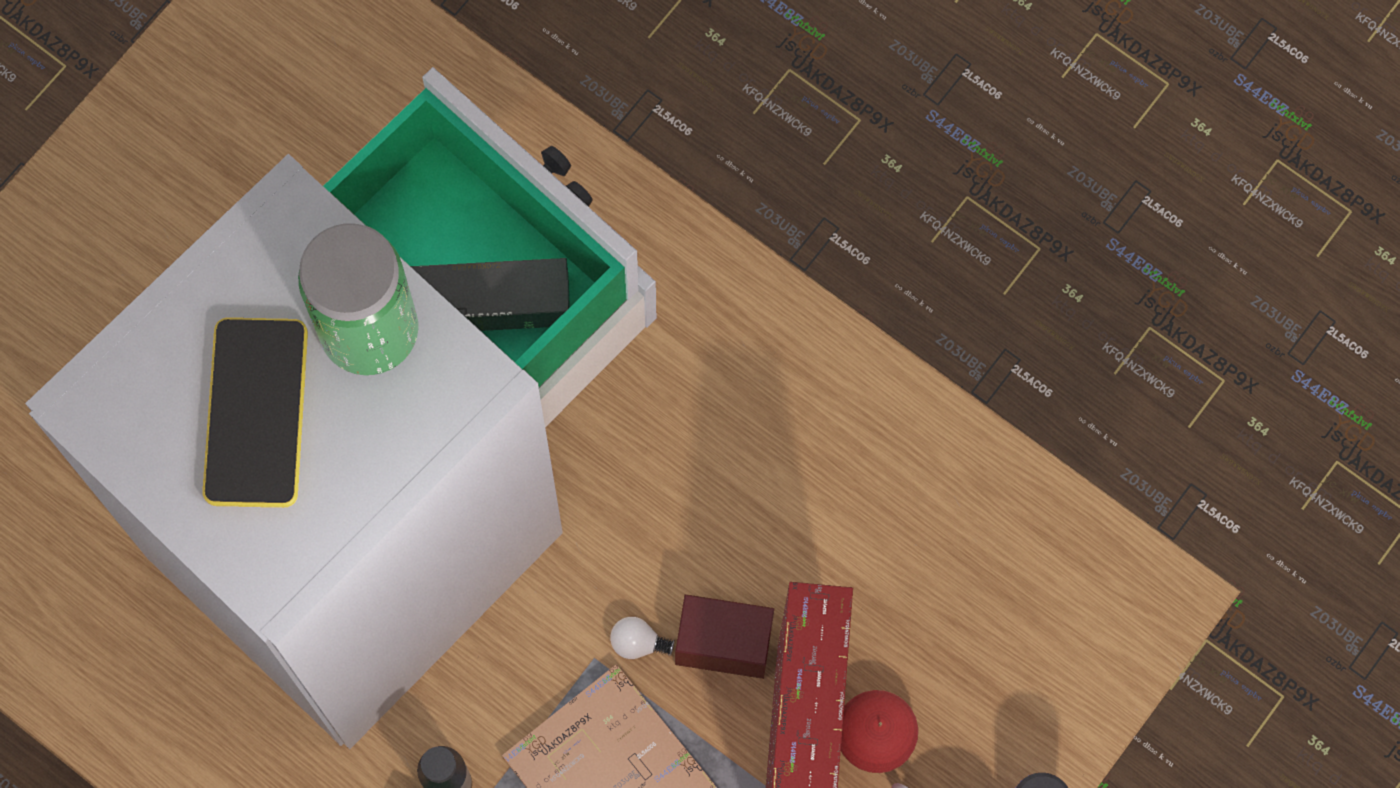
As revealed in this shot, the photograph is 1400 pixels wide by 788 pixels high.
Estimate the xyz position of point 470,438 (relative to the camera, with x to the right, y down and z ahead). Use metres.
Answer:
(-0.175, 0.034, 2.153)

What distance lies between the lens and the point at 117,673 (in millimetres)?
2608

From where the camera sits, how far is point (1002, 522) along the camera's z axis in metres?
2.66

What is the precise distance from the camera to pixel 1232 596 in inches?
103.85

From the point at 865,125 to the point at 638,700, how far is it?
1168 mm

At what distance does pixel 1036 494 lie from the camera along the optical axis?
2.66 metres

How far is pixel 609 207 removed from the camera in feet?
8.99

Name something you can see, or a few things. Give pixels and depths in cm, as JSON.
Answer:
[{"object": "block", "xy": [724, 636], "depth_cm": 255.3}, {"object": "jar", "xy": [358, 299], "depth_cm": 202.8}]

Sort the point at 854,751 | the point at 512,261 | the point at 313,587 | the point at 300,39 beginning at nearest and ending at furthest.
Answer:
the point at 313,587, the point at 512,261, the point at 854,751, the point at 300,39

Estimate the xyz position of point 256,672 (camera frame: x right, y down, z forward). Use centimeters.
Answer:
(-41.1, 25.8, 261.0)

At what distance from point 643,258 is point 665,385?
0.13m

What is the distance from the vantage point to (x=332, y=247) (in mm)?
2038

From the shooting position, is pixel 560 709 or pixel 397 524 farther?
pixel 560 709

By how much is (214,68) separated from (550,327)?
71.7 cm

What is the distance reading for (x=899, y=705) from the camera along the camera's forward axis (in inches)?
100.26

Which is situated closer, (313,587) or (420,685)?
(313,587)

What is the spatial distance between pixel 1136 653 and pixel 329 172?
90.3 cm

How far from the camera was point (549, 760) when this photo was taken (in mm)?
2569
